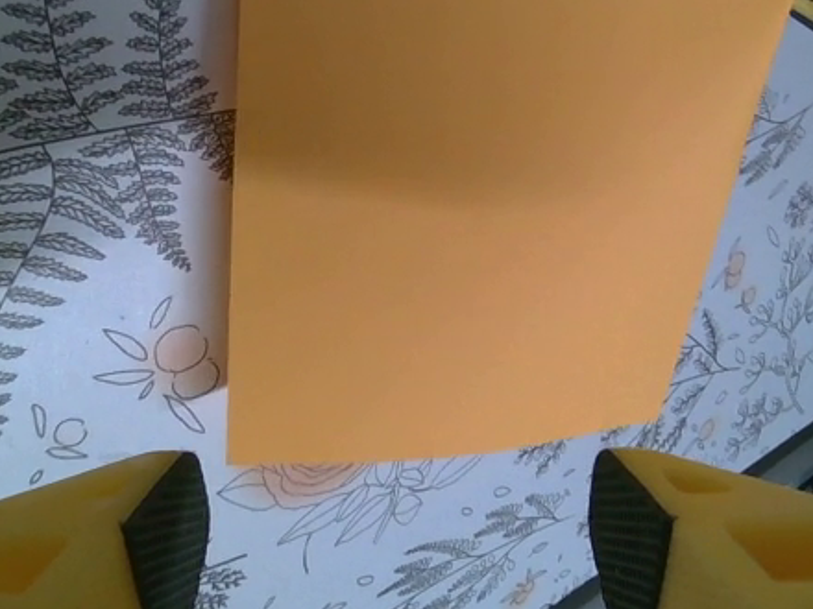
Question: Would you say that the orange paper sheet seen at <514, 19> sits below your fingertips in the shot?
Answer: no

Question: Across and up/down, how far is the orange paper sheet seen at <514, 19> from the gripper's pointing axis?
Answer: right by 0.021 m, then up by 0.048 m

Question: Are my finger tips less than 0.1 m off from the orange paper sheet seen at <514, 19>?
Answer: yes

